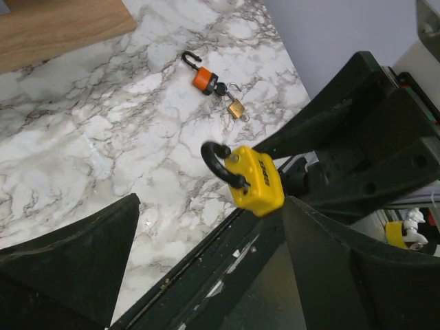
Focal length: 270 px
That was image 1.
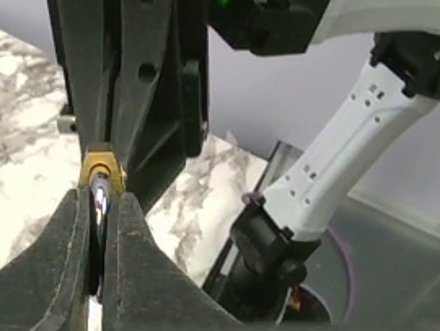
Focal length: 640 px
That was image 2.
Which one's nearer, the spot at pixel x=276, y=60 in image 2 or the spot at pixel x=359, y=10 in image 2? the spot at pixel x=359, y=10 in image 2
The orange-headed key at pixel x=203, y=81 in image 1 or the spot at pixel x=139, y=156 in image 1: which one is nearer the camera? Pretty sure it's the spot at pixel x=139, y=156 in image 1.
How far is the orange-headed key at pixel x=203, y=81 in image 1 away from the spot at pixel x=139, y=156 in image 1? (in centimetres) About 19.8 cm apart.
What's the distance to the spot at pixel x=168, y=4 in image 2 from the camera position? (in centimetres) Estimated at 26.5 cm.
